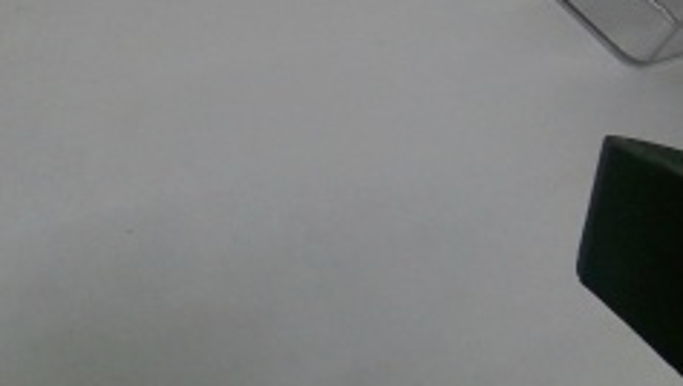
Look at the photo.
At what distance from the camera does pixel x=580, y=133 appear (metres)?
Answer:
Pixel x=580, y=133 sits about 0.232 metres away.
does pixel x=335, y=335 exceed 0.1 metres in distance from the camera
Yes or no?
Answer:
yes
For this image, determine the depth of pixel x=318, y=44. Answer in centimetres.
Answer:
Pixel x=318, y=44 sits about 22.6 centimetres away.
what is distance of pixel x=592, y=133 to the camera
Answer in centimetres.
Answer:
Close to 23.4 centimetres.
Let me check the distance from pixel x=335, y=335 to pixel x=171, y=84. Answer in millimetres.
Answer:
approx 96 millimetres
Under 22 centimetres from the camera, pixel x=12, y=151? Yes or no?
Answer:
yes
